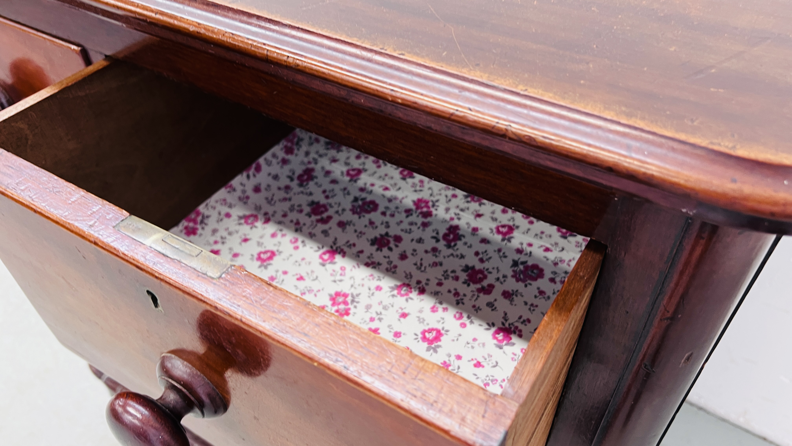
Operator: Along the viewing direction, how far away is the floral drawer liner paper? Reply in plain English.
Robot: Depth: 58.7cm.
